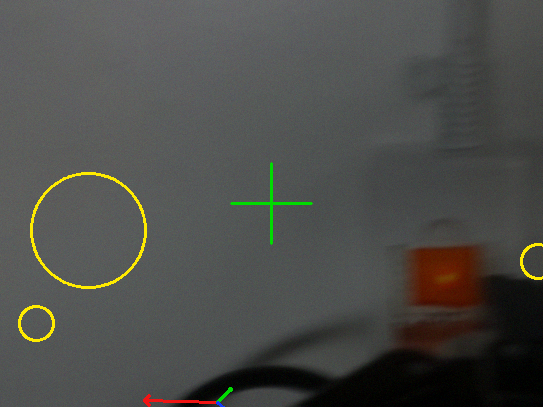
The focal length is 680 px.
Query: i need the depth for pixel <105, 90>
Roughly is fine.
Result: about 0.26 m
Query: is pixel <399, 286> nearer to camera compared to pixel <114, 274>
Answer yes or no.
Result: yes
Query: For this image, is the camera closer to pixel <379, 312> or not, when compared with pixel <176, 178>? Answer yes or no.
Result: yes
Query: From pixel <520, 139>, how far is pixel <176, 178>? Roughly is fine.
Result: about 0.13 m
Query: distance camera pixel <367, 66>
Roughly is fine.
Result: about 0.24 m
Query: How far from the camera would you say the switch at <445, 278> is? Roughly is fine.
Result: about 0.22 m
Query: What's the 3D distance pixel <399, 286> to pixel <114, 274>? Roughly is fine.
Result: about 0.12 m
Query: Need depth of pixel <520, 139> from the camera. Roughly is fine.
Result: about 0.24 m
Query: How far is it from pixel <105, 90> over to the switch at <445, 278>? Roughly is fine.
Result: about 0.14 m
